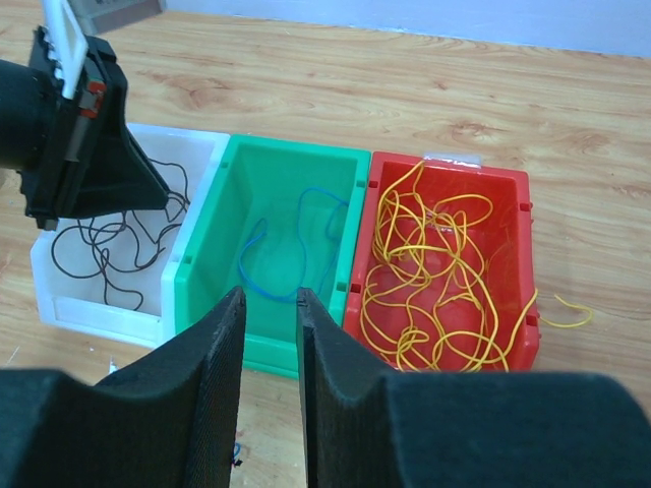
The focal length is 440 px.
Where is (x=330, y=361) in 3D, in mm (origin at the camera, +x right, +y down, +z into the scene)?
(1, 22, 84)

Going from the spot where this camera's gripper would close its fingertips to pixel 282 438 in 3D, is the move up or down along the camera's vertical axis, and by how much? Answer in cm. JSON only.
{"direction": "down", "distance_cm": 12.6}

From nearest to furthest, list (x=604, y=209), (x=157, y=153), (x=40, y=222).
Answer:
(x=40, y=222) → (x=157, y=153) → (x=604, y=209)

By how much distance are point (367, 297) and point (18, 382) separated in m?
0.342

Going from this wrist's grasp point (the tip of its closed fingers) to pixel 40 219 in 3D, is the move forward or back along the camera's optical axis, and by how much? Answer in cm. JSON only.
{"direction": "forward", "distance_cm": 8.7}

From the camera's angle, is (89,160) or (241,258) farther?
(241,258)

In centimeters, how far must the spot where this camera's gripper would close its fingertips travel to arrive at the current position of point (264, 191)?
27.8

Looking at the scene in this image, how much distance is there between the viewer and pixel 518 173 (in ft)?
1.135

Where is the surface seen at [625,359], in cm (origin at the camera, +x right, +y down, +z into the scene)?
(22.9, 8.9, 35.4)

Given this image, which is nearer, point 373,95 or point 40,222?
point 40,222

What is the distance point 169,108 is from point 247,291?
0.261m

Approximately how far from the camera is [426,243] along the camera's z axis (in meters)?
0.391

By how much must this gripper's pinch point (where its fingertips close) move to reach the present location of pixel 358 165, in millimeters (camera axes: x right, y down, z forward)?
(44, -82, 204)

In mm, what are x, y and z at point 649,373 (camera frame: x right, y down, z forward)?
(243, 98, 349)

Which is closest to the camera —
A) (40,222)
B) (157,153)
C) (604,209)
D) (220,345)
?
(220,345)

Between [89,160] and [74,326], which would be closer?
[89,160]

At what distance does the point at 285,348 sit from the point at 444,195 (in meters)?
0.177

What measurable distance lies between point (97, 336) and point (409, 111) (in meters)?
0.383

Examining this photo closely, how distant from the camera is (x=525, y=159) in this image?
45.3 centimetres

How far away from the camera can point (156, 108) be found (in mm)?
500

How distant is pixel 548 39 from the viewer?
52.8cm

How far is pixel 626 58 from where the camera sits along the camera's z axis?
0.523 metres

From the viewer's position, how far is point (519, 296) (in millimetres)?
296

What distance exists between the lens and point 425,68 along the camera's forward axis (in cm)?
52.2

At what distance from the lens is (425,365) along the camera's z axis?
34.0 cm

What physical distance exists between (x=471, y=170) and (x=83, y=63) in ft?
0.901

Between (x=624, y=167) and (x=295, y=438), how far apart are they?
1.313ft
